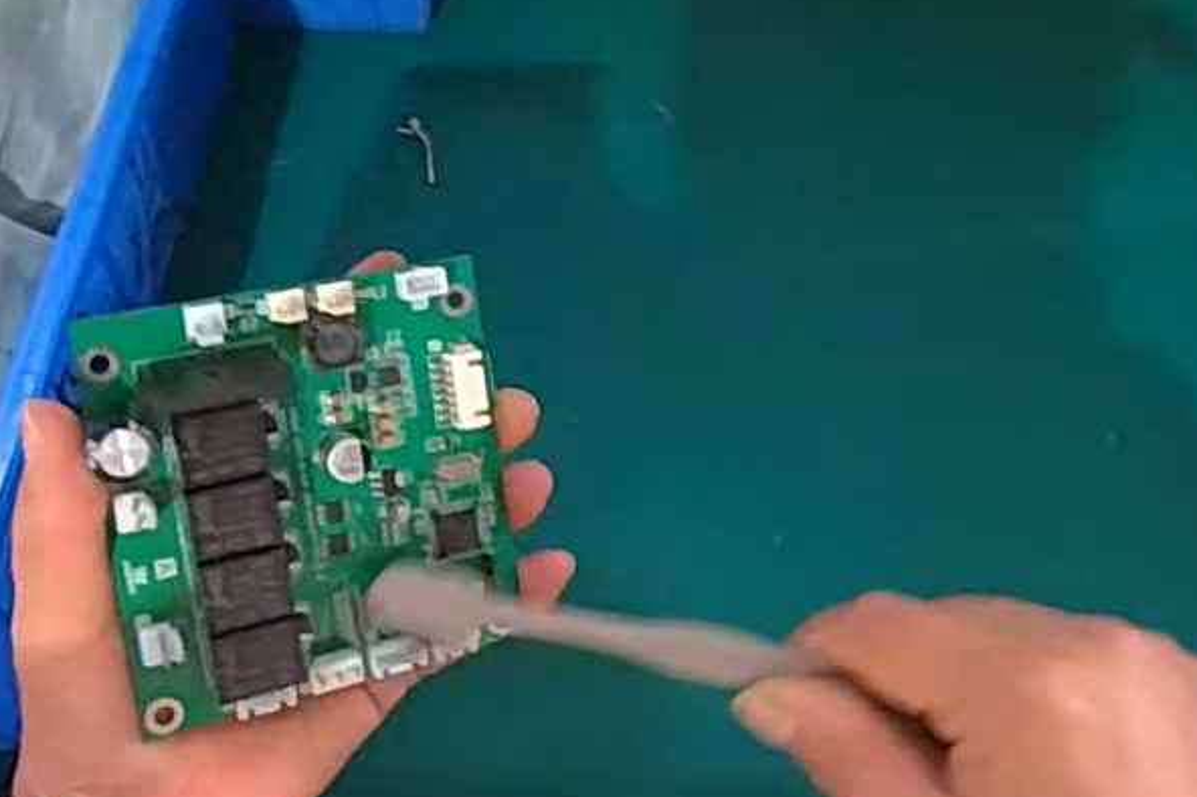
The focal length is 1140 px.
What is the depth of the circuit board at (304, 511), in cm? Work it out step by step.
Endpoints: (259, 291), (329, 694)
Actual size ≈ 9.1 cm
Size in pixels = sqrt((329 - 259)^2 + (694 - 291)^2) = 409 px
Depth = focal length * actual size / size in pixels = 1140 * 9.1 / 409 = 25.4 cm
